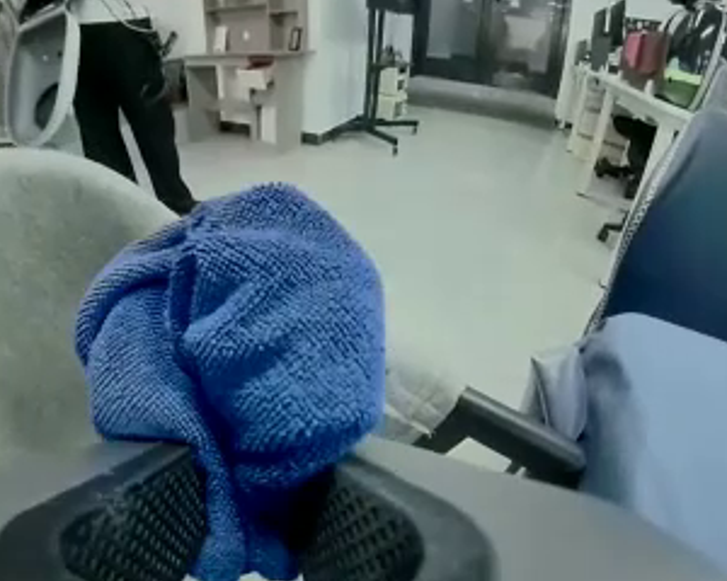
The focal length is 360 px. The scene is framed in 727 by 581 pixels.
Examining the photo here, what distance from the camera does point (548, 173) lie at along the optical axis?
2763 mm

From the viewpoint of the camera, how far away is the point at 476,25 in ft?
13.087

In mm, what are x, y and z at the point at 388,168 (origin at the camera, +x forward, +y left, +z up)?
(2479, -196, 823)

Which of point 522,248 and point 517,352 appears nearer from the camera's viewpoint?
point 517,352

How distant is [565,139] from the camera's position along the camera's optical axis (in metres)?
3.769

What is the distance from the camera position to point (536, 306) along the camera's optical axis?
1.456 metres

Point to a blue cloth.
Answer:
(245,311)

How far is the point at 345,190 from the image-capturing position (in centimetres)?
211.0

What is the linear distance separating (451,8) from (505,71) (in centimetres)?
102.4

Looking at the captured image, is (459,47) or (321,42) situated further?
(459,47)

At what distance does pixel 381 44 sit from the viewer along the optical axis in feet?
8.419

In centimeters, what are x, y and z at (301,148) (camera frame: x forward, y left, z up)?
(267.4, 43.8, 108.7)

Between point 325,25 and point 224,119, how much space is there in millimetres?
1268

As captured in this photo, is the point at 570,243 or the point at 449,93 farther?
the point at 449,93

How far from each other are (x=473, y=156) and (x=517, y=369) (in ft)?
7.127

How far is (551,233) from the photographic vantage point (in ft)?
6.401

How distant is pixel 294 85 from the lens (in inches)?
94.26

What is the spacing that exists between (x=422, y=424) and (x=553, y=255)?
1.744 m
